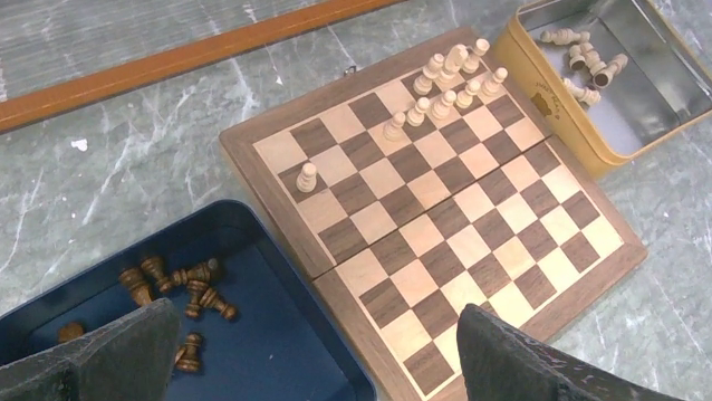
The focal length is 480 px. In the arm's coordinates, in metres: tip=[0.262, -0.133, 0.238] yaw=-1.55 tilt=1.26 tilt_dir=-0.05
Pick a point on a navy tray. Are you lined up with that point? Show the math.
Navy tray: pixel (278, 372)
Going straight down, the gripper lands at: (260, 383)
Offset right in the image ~ 0.013 m
Offset up in the image ~ 0.009 m
Image right, in the arm's axes = (cos(yaw), sin(yaw)) = (cos(-1.55), sin(-1.55)) = (0.021, -1.000)
Image up, in the arm's axes = (-sin(yaw), cos(yaw)) = (1.000, 0.021)
Move = offset right * image right + offset up * image up = 0.013 * (0.021, -1.000) + 0.009 * (1.000, 0.021) = (0.009, -0.013) m
Target = tip + move = (0.262, -0.133) + (0.009, -0.013) = (0.271, -0.146) m
Length of the move = sqrt(0.009**2 + (-0.013)**2) = 0.016 m
Lined up (within 0.02 m)? 0.016 < 0.02, so yes
